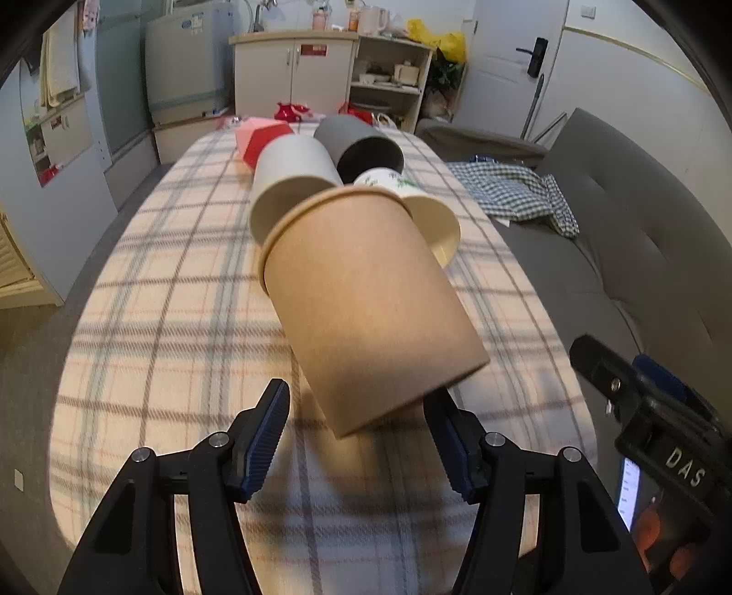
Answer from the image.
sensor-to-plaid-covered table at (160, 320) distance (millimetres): 158
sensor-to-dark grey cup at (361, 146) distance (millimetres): 221
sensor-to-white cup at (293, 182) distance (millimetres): 156
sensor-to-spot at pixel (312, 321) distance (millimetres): 98
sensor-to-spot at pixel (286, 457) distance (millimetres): 124
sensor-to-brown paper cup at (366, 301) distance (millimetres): 92
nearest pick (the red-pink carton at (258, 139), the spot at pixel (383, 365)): spot at pixel (383, 365)
